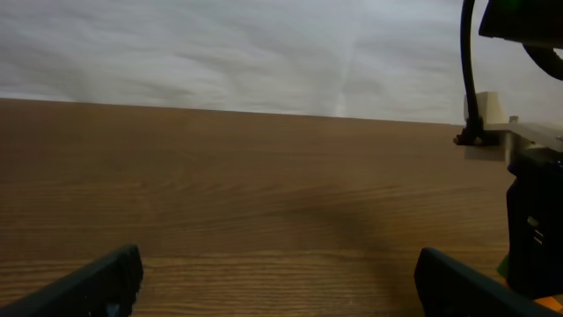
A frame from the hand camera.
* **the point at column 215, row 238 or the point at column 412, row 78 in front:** point at column 215, row 238
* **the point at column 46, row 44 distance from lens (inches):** 19.8
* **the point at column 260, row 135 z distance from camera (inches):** 21.3
